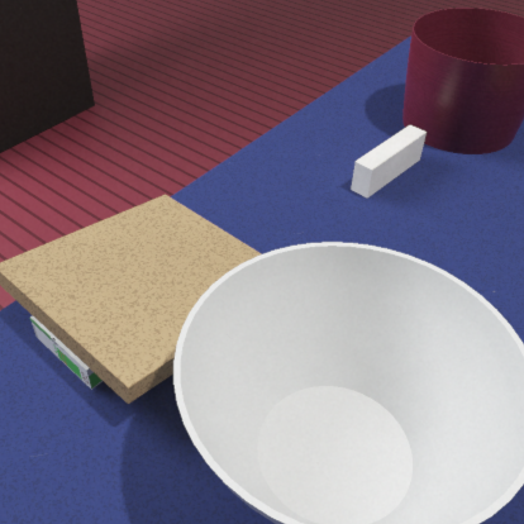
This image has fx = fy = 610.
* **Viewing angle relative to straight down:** 46°
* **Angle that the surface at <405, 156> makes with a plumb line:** 1°
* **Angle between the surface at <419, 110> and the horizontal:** 84°
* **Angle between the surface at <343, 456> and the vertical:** 90°
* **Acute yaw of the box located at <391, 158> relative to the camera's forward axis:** 42°
